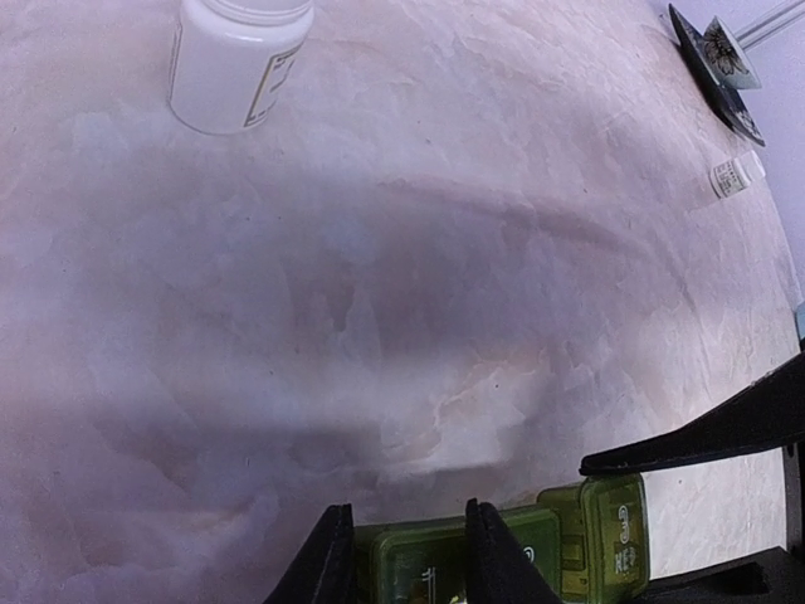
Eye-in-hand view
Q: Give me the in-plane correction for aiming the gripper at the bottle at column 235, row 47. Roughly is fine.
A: 0.04 m left and 0.10 m up
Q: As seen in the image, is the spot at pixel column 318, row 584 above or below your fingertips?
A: Below
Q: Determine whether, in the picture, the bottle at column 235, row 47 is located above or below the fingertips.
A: Above
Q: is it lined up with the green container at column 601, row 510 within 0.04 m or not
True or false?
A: False
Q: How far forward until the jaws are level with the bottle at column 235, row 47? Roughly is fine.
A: 0.04 m
